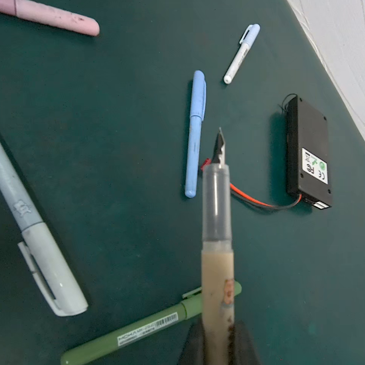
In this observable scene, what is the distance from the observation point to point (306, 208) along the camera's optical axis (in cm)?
31.8

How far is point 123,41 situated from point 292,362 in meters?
0.337

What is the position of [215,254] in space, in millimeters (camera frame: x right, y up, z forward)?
(12, -24, 90)

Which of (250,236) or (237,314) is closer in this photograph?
(237,314)

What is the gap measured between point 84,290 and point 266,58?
378mm

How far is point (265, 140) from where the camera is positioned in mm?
323

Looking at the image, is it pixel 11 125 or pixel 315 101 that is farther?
pixel 315 101

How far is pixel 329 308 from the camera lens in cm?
27.7

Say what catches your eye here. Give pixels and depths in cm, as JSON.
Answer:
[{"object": "tan pen", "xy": [215, 247], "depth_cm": 9.1}, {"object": "green pen", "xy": [141, 330], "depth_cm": 17.6}, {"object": "pale pen", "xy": [22, 209], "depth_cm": 17.1}]

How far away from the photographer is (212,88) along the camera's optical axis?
1.002 ft

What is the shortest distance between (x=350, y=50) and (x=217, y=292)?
0.550 m

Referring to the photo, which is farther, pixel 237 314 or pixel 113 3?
pixel 113 3

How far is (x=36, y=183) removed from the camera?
0.623 feet

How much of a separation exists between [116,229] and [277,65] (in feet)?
1.141

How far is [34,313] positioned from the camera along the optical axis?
0.165 metres

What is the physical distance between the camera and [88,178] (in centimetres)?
20.7

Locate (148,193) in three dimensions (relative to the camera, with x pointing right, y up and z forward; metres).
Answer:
(-0.026, -0.009, 0.224)

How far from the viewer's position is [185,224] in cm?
23.1
